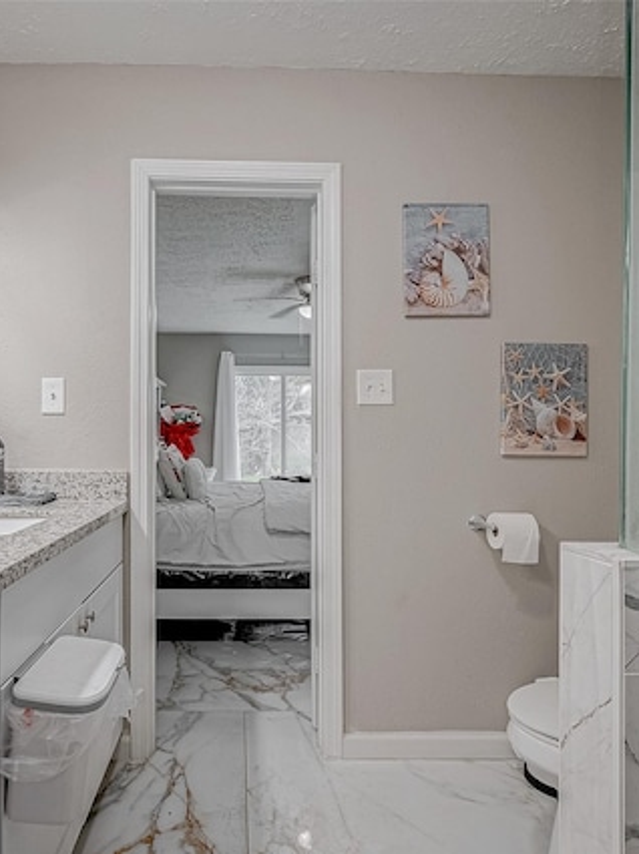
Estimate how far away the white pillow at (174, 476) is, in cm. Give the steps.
Endpoints: (167, 447), (175, 499)
Real span: about 29.2 cm
Span in pixels = sqrt((175 - 167)^2 + (499 - 447)^2) = 53 px
Focal length: about 580 px
Distance = focal length * real span / span in pixels = 580 * 29.2 / 53 = 319.5 cm
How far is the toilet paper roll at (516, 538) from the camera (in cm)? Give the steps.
Endpoints: (485, 537), (540, 537)
Real span: about 17.7 cm
Span in pixels = 540 - 485 = 55 px
Distance = focal length * real span / span in pixels = 580 * 17.7 / 55 = 186.7 cm
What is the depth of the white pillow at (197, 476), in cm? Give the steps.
Endpoints: (192, 457), (200, 500)
Real span: about 24.5 cm
Span in pixels = sqrt((200 - 192)^2 + (500 - 457)^2) = 44 px
Distance = focal length * real span / span in pixels = 580 * 24.5 / 44 = 323.0 cm
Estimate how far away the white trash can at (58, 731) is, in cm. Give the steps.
Endpoints: (79, 635), (48, 826)
Real span: about 33.0 cm
Span in pixels = sqrt((79 - 48)^2 + (826 - 635)^2) = 193 px
Distance = focal length * real span / span in pixels = 580 * 33.0 / 193 = 99.2 cm
